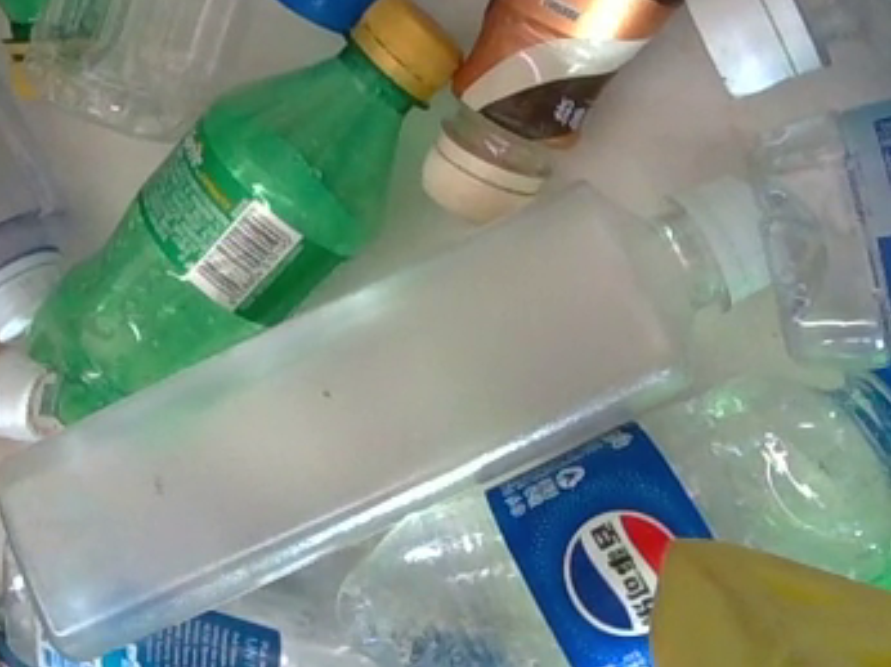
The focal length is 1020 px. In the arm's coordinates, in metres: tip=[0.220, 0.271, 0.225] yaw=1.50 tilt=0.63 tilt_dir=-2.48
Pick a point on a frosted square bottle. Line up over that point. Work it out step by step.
Frosted square bottle: at (361, 431)
Spot straight below the gripper: (611, 361)
Offset right in the image: about -0.055 m
Offset up in the image: about -0.018 m
Image right, in the arm's axes = (cos(yaw), sin(yaw)) = (cos(1.50), sin(1.50)) = (0.071, 0.997)
Image up, in the arm's axes = (-sin(yaw), cos(yaw)) = (-0.997, 0.071)
Move = offset right * image right + offset up * image up = -0.055 * (0.071, 0.997) + (-0.018) * (-0.997, 0.071) = (0.014, -0.056) m
Target = tip + move = (0.220, 0.271) + (0.014, -0.056) = (0.234, 0.215) m
Length of the move = sqrt(0.014^2 + (-0.056)^2) = 0.058 m
Lined up before moving (within 0.02 m)? 0.058 >= 0.02, so no
